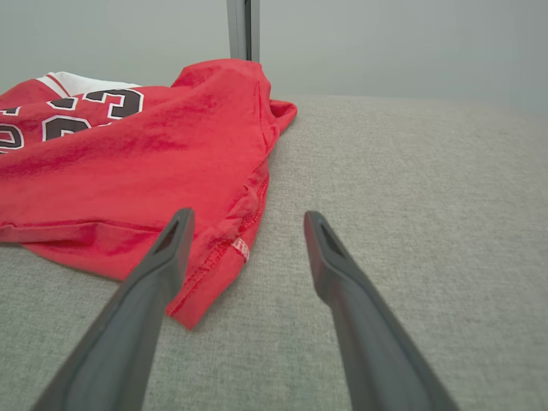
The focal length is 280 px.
1. For point x=206, y=141 and point x=538, y=141, whose distance to the camera is larger?
It would be point x=538, y=141.
2. Which of the two, point x=186, y=337 or point x=52, y=22, is further from the camera?
Probably point x=52, y=22.
3. Please report the distance between the lens and point x=66, y=222.
Maybe 5.9 inches.
4. Work out which of point x=192, y=80 and point x=442, y=302 is closer to the camera.
The nearer one is point x=442, y=302.
5. What's the spatial distance between point x=66, y=222 and point x=442, y=302?
Straight line: 8.2 inches.
6. How far is point x=186, y=337 from point x=52, y=22?
They're about 32.0 inches apart.
